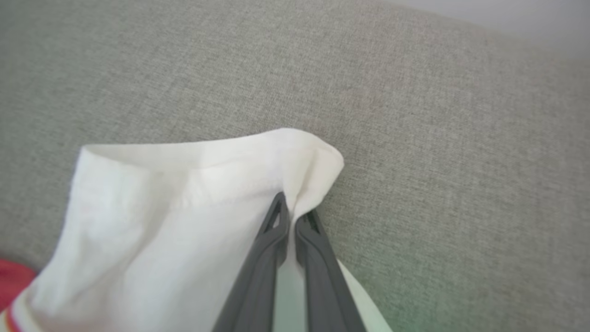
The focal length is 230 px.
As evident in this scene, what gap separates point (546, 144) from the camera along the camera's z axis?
107 mm
